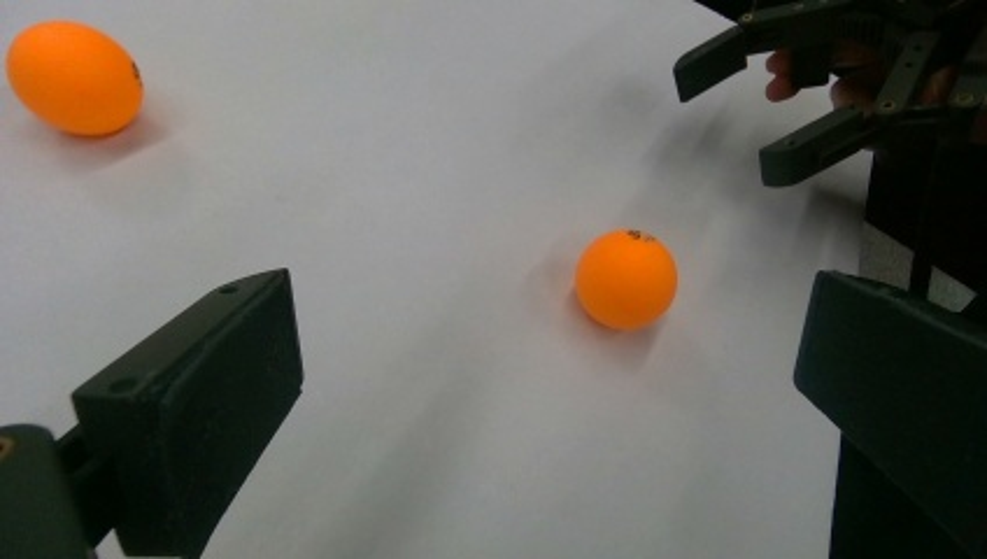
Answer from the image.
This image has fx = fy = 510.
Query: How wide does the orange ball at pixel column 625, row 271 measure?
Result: 3.7 centimeters.
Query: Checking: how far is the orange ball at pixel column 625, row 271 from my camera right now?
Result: 18.7 centimeters.
